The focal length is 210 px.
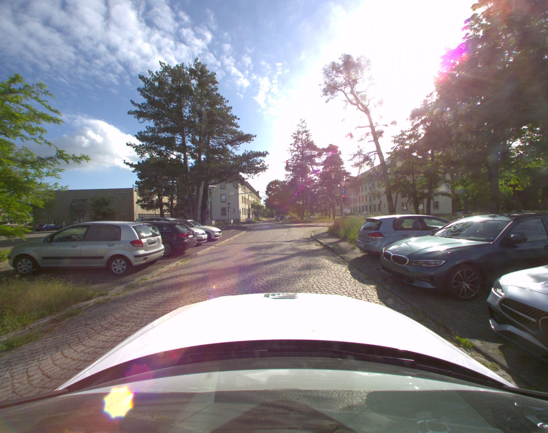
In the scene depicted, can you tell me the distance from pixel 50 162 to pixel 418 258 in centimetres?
1172

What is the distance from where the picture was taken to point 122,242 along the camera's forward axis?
5.75 metres

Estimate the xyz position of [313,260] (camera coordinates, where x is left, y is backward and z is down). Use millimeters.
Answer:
(-1210, -7007, 1512)

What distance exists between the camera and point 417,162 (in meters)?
27.3

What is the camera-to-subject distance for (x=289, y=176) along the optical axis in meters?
51.4

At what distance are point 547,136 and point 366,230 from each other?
598 centimetres

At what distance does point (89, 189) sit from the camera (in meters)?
55.4

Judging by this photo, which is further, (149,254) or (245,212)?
(245,212)

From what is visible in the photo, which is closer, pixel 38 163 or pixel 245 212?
pixel 38 163

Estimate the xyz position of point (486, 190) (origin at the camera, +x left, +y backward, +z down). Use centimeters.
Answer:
(-1980, -1948, -228)

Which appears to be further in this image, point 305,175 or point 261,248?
point 305,175

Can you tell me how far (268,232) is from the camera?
19.3m

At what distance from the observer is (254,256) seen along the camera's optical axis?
25.3 feet

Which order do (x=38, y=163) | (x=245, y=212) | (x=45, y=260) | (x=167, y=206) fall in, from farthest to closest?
(x=245, y=212), (x=167, y=206), (x=38, y=163), (x=45, y=260)

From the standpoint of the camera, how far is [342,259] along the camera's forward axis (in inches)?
285

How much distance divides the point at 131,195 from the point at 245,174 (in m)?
44.3

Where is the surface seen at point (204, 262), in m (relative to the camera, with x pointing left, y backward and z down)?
(2.52, -7.09, 1.62)

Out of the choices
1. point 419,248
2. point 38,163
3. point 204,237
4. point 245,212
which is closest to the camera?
point 419,248

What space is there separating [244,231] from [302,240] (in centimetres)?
1045

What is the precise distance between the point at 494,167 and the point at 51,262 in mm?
28500

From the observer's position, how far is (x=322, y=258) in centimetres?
729

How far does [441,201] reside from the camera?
2135 inches

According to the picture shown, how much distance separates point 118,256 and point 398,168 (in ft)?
119
